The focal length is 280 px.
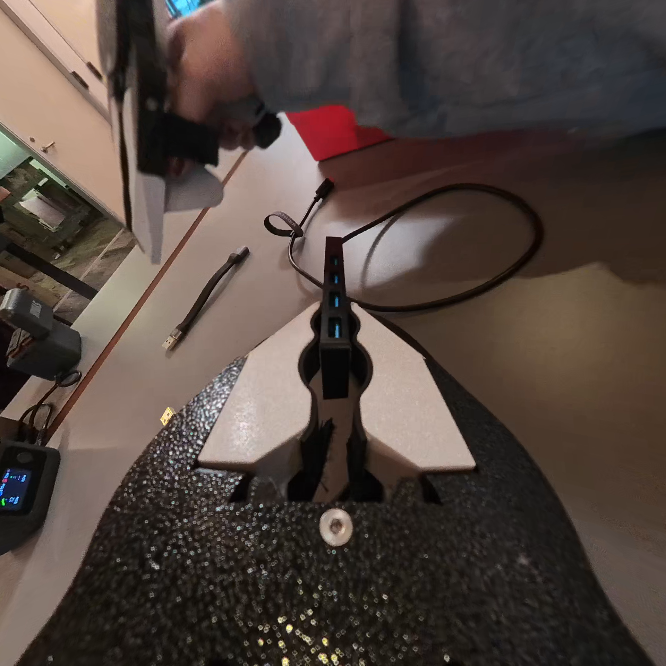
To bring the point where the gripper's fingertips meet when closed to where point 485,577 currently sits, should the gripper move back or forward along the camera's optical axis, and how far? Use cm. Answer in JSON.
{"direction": "back", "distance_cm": 10.8}

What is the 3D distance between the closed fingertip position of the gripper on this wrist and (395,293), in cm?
6.8

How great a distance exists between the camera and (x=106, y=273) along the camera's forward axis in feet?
9.30

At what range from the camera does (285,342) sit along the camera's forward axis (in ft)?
0.34

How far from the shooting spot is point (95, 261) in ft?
10.49

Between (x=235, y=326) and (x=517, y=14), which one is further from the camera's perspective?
(x=235, y=326)

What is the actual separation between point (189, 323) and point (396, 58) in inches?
10.57

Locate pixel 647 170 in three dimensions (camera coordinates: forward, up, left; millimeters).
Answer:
(167, 97, -188)

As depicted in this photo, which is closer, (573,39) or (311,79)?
(573,39)

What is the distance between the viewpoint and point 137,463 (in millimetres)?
64

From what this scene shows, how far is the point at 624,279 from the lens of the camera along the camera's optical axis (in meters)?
0.14

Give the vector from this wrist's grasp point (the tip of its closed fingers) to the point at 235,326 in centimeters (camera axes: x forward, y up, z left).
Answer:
(11.0, -0.9, 9.2)

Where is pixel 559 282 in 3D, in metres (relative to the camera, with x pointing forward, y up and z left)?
(0.155, 0.028, -0.126)

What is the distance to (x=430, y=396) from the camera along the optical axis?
8.1 centimetres

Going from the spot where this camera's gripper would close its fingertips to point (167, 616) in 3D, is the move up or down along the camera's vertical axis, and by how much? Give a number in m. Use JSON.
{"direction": "down", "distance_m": 0.056}

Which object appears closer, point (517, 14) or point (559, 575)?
point (559, 575)

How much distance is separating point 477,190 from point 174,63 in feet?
0.72

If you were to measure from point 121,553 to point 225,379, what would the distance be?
0.04m

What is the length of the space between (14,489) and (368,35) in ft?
1.31

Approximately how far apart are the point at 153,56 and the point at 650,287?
10.87 inches

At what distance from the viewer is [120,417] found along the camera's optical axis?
263mm

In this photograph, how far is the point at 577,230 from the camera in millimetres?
167

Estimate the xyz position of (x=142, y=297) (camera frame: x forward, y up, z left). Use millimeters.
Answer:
(386, 49, 263)

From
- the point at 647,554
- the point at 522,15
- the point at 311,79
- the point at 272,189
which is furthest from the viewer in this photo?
the point at 272,189

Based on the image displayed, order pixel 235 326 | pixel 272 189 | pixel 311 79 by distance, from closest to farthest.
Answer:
1. pixel 311 79
2. pixel 235 326
3. pixel 272 189

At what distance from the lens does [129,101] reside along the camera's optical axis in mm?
156

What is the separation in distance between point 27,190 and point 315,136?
4.26 meters
